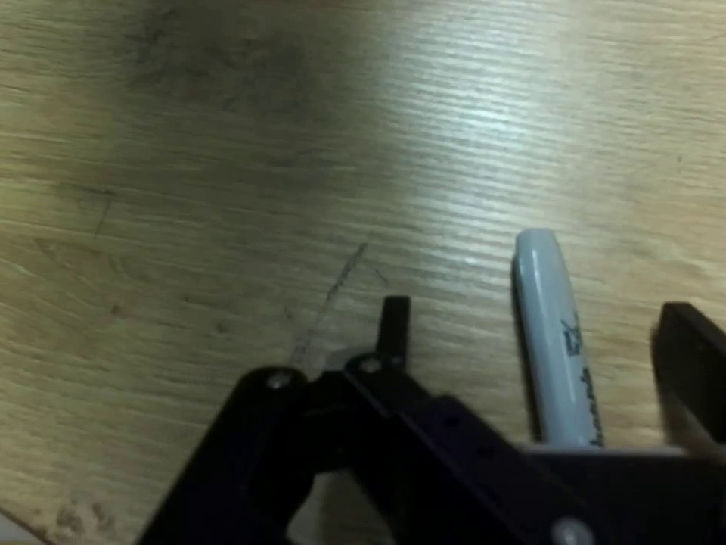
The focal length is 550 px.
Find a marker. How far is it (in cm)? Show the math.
Location: (569, 422)
Edge pixels: (525, 345), (581, 334)
Size in the image = sqrt((581 - 525)**2 + (345 - 334)**2) = 57 px
Physical size ~ 1.5 cm
Depth = focal length * physical size / size in the image = 550 * 1.5 / 57 = 14.5 cm
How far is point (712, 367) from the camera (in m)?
0.135
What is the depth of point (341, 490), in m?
0.160
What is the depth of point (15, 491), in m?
0.164
